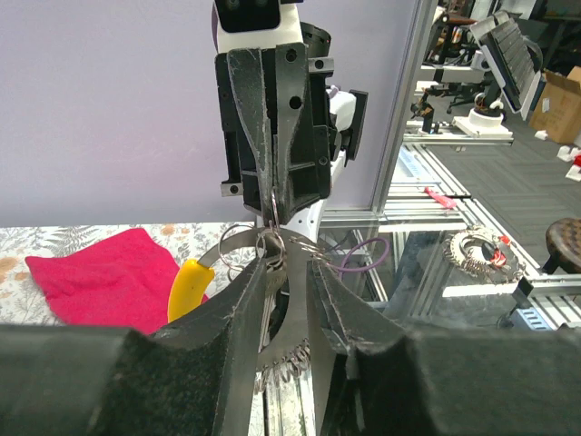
Prompt: Distance of the point at (387, 88) from the lens? Reply in plain English.
Response: The distance between the lens and the point at (387, 88) is 0.718 m.

Prompt: Please tell me the depth of the point at (80, 224) as seen from the camera. Reply in plain English.
Response: The point at (80, 224) sits 0.814 m from the camera.

Prompt: Depth of the point at (252, 410) from the viewer? Reply in plain English.
Response: In this image, the depth of the point at (252, 410) is roughly 0.474 m.

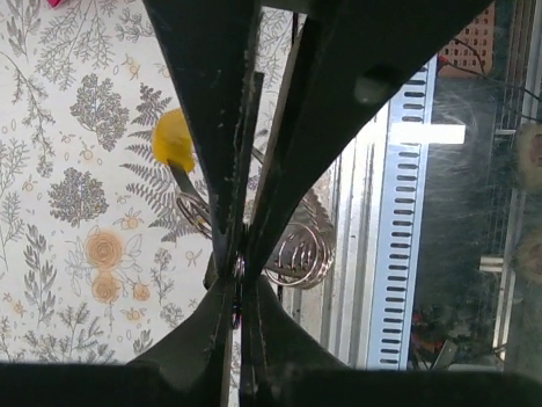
Prompt: Distance of the point at (511, 382) from the lens? Reply in plain English.
Response: The distance between the lens and the point at (511, 382) is 0.033 m.

Prompt: Please tell me the depth of the point at (111, 50) as seen from the camera. Reply in plain English.
Response: The point at (111, 50) sits 0.435 m from the camera.

Prompt: Depth of the point at (489, 394) from the viewer? Reply in plain English.
Response: In this image, the depth of the point at (489, 394) is roughly 0.032 m.

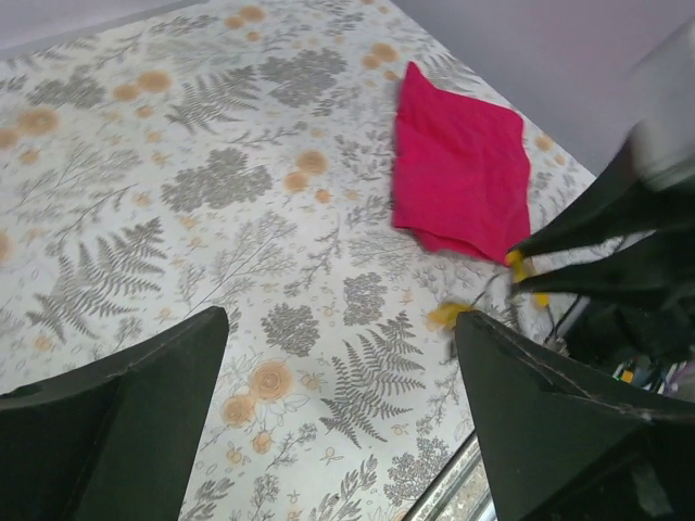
Prompt: Distance of the point at (190, 190) from the lens? Reply in plain English.
Response: The distance between the lens and the point at (190, 190) is 0.497 m.

Prompt: Please tell me the depth of the point at (356, 112) as seen from the camera. Reply in plain English.
Response: The point at (356, 112) sits 0.620 m from the camera.

Prompt: Depth of the point at (32, 375) from the viewer? Reply in plain English.
Response: In this image, the depth of the point at (32, 375) is roughly 0.376 m.

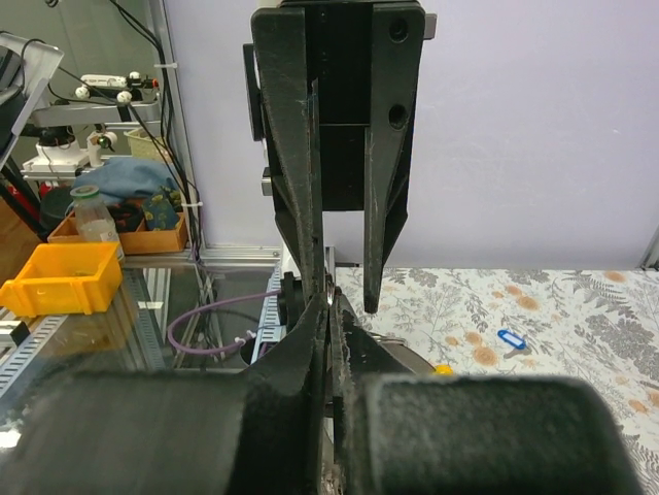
Prompt: Distance of the point at (644, 371) from the lens? Reply in plain English.
Response: The distance between the lens and the point at (644, 371) is 0.613 m.

Prompt: Please tell me the depth of the point at (62, 153) as seen from the camera. Reply in plain English.
Response: The point at (62, 153) sits 1.192 m from the camera.

Prompt: Depth of the point at (208, 364) from the viewer? Reply in plain English.
Response: In this image, the depth of the point at (208, 364) is roughly 0.612 m.

